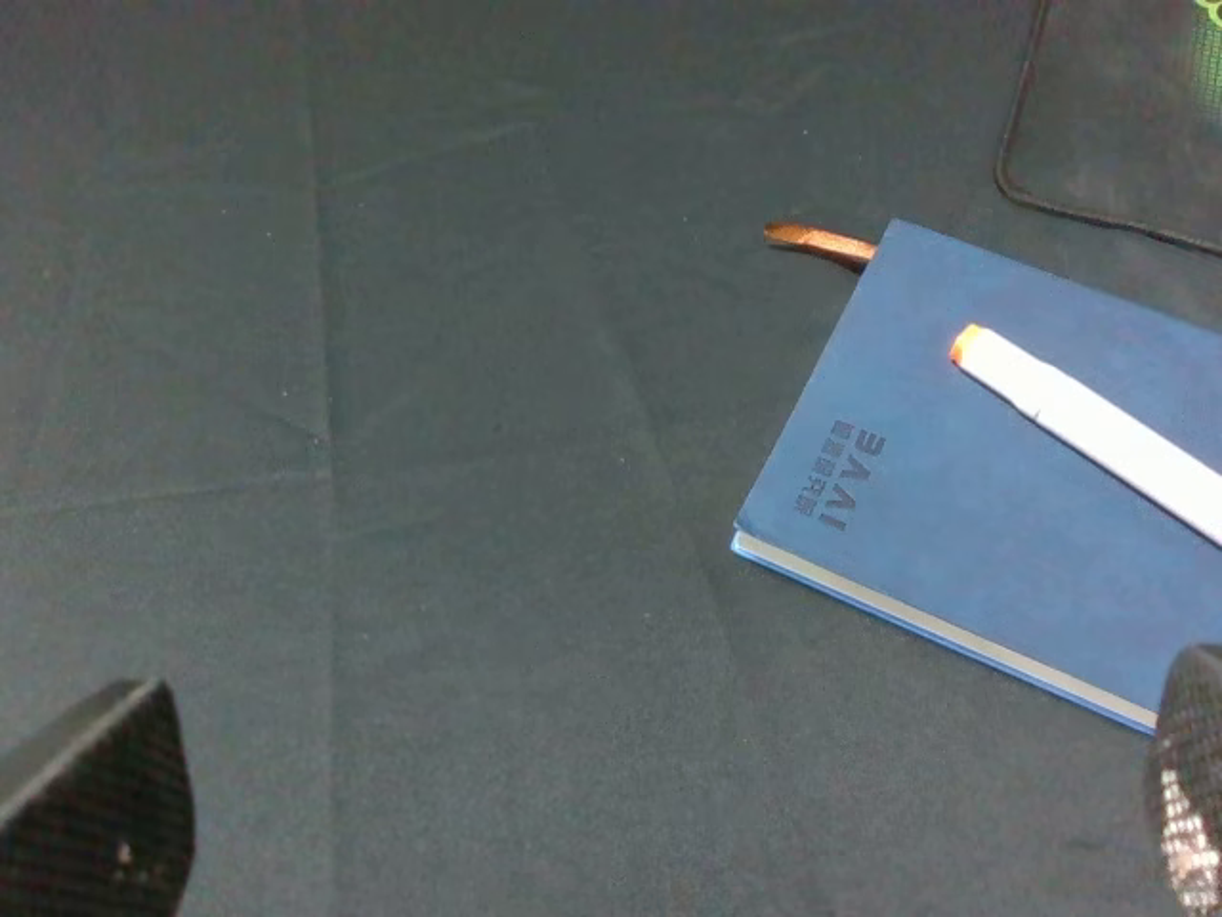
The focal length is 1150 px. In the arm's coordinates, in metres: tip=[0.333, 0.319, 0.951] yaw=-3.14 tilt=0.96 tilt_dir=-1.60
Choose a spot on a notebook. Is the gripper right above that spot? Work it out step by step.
Notebook: at (955, 537)
Going straight down, the gripper lands: below the image
Offset right in the image ≈ 0.114 m
Offset up in the image ≈ 0.138 m
Image right, in the arm's axes = (cos(yaw), sin(yaw)) = (cos(-3.14), sin(-3.14)) = (-1.000, -0.002)
Image up, in the arm's axes = (-sin(yaw), cos(yaw)) = (0.002, -1.000)
Move = offset right * image right + offset up * image up = 0.114 * (-1.000, -0.002) + 0.138 * (0.002, -1.000) = (-0.114, -0.138) m
Goal = tip + move = (0.333, 0.319) + (-0.114, -0.138) = (0.219, 0.181) m
Distance to move = sqrt((-0.114)^2 + (-0.138)^2) = 0.179 m
Lined up (within 0.02 m)? 0.179 >= 0.02, so no
